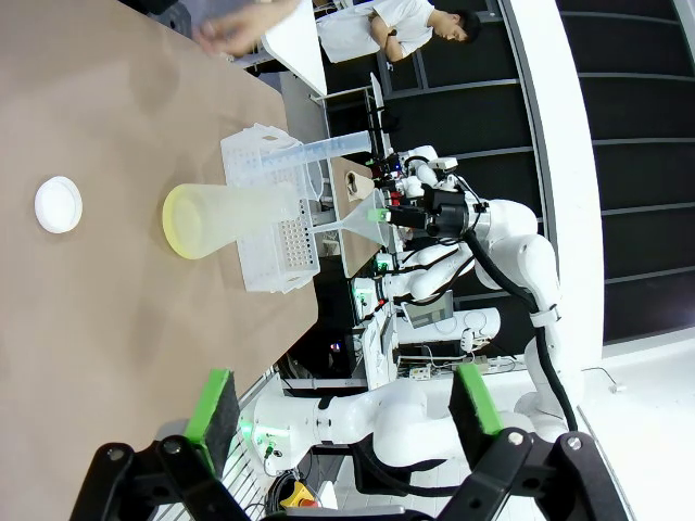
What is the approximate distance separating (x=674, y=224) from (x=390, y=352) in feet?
13.435

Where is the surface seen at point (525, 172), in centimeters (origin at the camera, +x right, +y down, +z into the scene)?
(209.6, -112.3, 418.7)

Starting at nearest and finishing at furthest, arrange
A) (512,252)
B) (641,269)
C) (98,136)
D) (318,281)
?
(98,136) → (512,252) → (318,281) → (641,269)

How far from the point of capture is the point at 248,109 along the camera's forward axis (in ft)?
2.432

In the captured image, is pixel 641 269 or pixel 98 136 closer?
pixel 98 136

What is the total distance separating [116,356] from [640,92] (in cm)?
528.1

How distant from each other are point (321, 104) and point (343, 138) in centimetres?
450.9

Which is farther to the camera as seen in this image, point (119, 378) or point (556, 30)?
point (556, 30)

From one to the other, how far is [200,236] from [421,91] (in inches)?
172.86

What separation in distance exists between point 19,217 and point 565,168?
4650 millimetres

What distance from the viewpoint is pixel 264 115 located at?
0.818m

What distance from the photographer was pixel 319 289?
1.944 m

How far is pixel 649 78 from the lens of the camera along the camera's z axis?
3.299m

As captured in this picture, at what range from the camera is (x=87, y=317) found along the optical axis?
33.1cm

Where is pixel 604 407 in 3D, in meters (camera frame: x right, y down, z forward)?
(2.710, 1.465, 3.316)

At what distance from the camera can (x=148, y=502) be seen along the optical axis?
0.089 metres

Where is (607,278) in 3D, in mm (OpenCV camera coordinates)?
(3180, 127, 4048)

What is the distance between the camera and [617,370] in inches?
152.12

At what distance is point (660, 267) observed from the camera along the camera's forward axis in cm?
381.0

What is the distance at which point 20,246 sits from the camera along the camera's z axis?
0.257 m

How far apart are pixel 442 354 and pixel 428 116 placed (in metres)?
2.894

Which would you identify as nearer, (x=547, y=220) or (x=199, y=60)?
(x=199, y=60)

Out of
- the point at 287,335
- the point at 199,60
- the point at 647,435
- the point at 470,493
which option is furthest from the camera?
the point at 647,435
